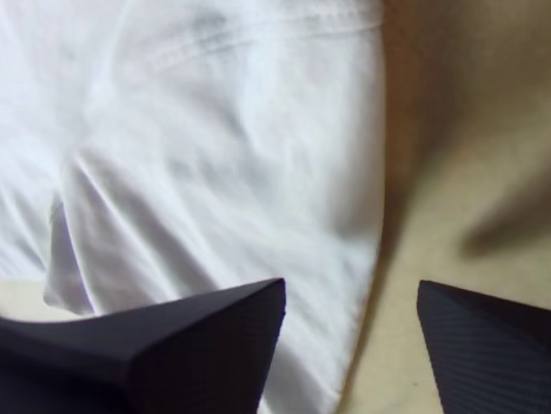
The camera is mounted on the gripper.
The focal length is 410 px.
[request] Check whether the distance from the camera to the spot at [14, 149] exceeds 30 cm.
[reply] No.
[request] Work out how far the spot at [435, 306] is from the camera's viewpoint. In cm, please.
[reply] The spot at [435, 306] sits about 8.8 cm away.
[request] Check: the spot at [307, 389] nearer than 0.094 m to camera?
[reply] No.
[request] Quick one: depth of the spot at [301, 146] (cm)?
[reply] Estimated at 11.4 cm.
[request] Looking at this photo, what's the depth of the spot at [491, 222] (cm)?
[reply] Around 10.0 cm.
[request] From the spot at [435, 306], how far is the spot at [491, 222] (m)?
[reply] Roughly 0.032 m.
